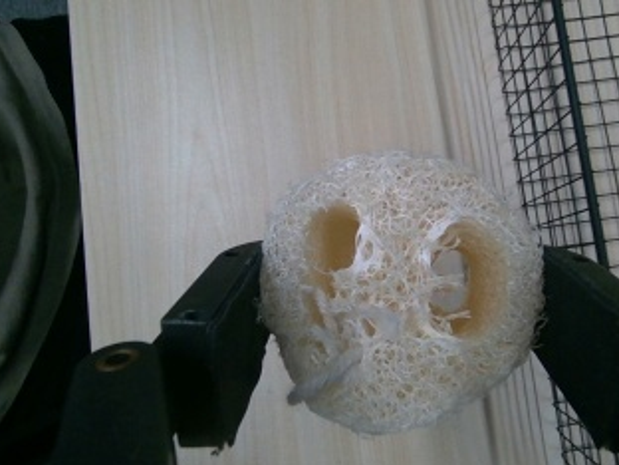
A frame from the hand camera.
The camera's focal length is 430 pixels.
<question>teleop here, will the loofah fit between the pads at 3.3 cm open?</question>
<answer>nope</answer>
<question>distance from camera to the loofah?</question>
<answer>8.1 cm</answer>
